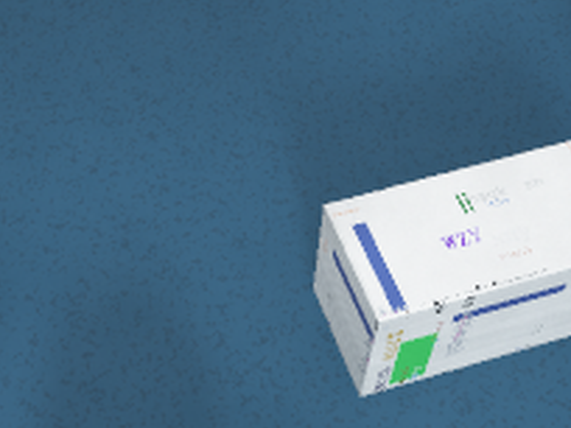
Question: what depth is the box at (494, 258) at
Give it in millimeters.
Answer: 260

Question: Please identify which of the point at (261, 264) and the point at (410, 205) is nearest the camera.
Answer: point at (410, 205)

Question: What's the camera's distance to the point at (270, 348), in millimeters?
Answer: 294

